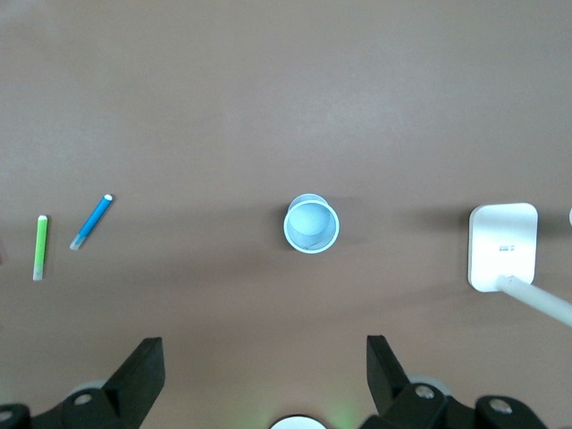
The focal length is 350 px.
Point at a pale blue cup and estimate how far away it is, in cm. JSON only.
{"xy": [310, 222], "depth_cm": 65.8}
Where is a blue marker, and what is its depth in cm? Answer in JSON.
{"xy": [108, 198], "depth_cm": 65.1}
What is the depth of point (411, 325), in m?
0.697
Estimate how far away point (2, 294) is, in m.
0.702
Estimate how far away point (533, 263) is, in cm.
65.4
